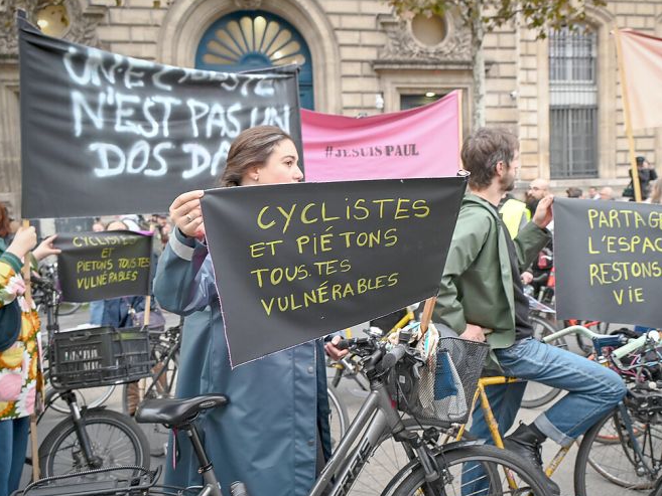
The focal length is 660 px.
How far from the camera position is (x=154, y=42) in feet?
53.2

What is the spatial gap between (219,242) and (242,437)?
2.59ft

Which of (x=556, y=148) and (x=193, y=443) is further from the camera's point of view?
(x=556, y=148)

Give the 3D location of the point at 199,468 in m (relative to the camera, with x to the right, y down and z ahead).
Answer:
(-0.45, 0.76, 2.29)

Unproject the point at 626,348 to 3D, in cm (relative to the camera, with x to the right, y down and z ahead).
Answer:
(157, 54, 341)

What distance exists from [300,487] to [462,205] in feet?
4.98

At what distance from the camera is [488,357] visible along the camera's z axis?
3.12 metres

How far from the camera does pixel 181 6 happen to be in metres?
16.3

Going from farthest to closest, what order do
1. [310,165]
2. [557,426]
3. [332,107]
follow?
[332,107]
[310,165]
[557,426]

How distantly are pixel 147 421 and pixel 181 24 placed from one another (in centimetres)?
1575

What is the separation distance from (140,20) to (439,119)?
11.3m

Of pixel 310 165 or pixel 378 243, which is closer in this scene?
pixel 378 243

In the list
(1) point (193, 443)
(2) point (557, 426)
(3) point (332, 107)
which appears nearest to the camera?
(1) point (193, 443)

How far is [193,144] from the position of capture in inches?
151

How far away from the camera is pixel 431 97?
17655 millimetres

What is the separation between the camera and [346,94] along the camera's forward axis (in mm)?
16845

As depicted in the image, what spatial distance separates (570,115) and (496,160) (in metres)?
17.3

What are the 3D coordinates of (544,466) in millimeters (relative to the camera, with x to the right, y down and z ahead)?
(1404, 1436, 4229)

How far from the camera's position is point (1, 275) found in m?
3.15

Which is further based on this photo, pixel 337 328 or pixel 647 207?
pixel 647 207

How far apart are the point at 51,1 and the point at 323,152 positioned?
20.3ft

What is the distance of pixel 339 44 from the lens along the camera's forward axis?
16769mm

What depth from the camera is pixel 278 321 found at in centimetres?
208
